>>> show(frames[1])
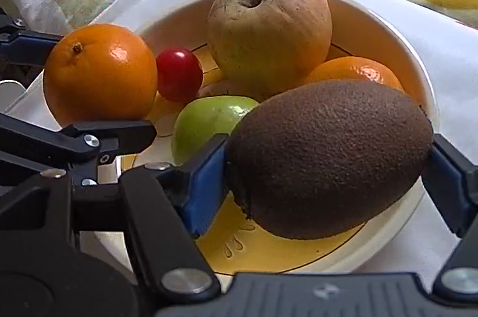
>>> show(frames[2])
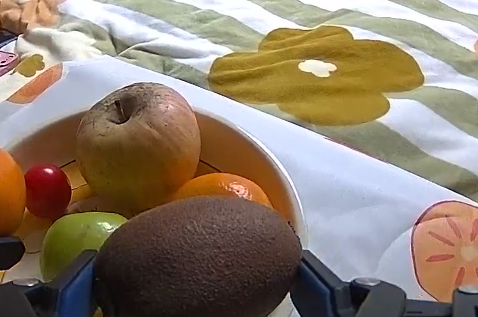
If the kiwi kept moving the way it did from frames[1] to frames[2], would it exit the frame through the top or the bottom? The bottom
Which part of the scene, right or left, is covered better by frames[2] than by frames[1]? Right
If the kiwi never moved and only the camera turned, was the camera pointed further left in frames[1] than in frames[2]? Yes
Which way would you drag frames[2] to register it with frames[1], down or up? Up
